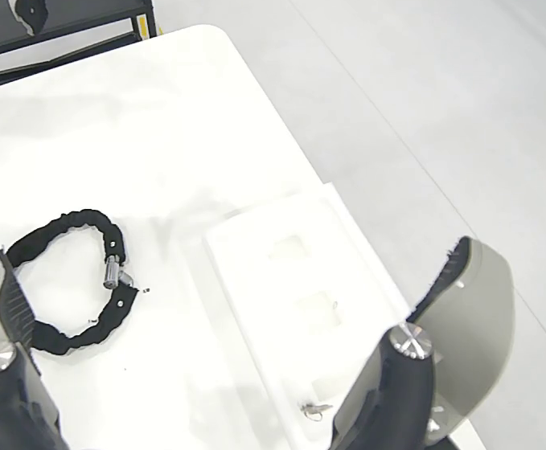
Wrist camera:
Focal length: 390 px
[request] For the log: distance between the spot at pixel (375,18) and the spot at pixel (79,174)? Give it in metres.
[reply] I get 1.638 metres.
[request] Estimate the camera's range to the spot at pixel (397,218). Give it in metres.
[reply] The camera is 1.317 metres from the spot at pixel (397,218).
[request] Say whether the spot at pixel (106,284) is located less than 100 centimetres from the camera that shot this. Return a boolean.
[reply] True
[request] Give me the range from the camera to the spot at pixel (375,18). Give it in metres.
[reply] Around 1.757 metres.
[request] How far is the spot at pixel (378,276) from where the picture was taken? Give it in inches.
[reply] I'd say 20.4 inches.
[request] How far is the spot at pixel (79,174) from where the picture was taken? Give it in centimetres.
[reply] That's 57.3 centimetres.
